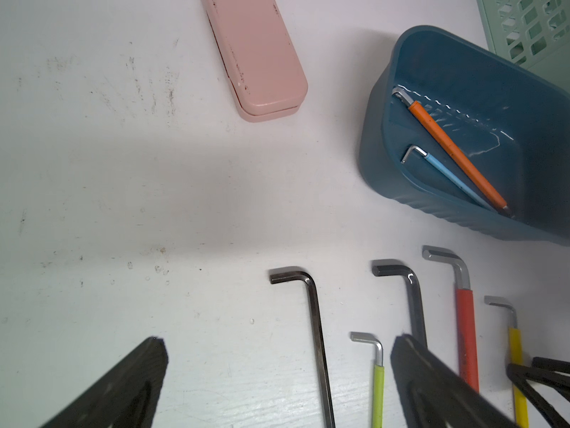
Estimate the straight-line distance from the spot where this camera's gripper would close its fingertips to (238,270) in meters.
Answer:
0.130

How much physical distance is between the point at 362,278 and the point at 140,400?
208 mm

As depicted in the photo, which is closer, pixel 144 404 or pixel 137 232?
pixel 144 404

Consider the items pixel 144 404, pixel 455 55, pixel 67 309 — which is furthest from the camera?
pixel 455 55

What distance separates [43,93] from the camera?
0.681 ft

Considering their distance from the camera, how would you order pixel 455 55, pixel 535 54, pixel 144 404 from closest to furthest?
pixel 144 404 < pixel 455 55 < pixel 535 54

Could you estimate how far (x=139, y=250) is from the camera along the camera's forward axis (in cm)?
20.3

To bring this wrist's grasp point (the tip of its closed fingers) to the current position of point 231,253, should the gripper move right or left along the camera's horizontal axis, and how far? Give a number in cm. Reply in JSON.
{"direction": "left", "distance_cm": 4.8}

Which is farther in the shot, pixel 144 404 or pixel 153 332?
pixel 153 332

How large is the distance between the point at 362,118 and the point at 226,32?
165 millimetres

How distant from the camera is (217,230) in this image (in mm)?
220

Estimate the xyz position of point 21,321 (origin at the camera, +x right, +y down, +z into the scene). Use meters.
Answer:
(-0.199, 0.076, 0.177)

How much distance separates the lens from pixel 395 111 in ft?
0.939

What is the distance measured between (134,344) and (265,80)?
0.797 feet

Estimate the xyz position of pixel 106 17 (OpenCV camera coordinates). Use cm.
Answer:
(-17.8, -18.3, 23.3)

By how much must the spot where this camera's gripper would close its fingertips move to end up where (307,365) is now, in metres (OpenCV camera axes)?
(0.022, 0.078, 0.122)

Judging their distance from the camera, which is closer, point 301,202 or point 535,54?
point 301,202

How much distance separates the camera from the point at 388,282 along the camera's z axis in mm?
250

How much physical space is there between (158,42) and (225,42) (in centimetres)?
7.4

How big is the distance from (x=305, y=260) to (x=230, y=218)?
3.20 inches

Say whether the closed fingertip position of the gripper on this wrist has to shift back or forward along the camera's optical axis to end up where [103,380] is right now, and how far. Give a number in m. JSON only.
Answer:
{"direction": "back", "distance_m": 0.026}

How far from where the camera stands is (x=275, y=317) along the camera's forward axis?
0.718 ft

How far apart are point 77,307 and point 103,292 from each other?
0.065ft

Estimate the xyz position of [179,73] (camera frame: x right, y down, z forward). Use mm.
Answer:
(-107, -133, 239)

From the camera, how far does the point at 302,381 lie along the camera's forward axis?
215mm

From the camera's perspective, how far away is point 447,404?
0.068 metres

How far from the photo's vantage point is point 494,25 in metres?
0.351
